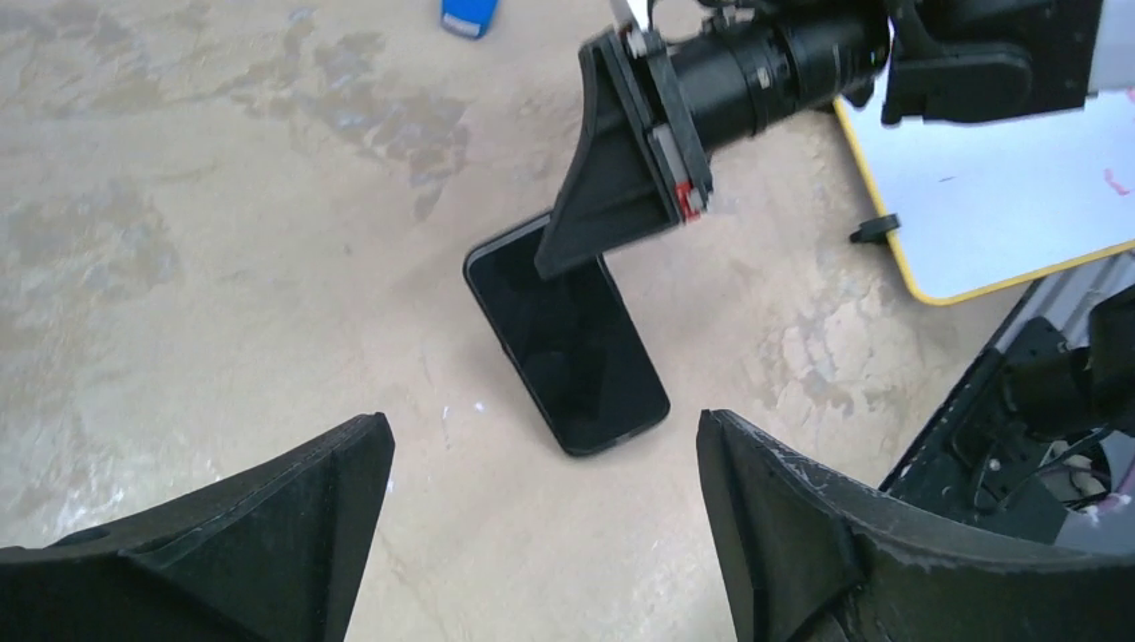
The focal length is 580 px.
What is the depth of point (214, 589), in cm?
7.6
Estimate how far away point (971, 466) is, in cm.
45.4
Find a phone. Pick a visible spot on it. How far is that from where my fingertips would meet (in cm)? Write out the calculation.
Where the fingertips would meet: at (545, 424), depth ≈ 14.8 cm
Phone: at (561, 324), depth ≈ 34.5 cm
Forward = object depth − fingertip depth = 34.5 − 14.8 = 19.7 cm
Right of the fingertips ≈ -0.1 cm
Down from the fingertips ≈ -2.6 cm
Total distance = √(forward² + right² + down²) = √(19.7² + (-0.1)² + (-2.6)²) = 19.9 cm
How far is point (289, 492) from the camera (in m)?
0.096
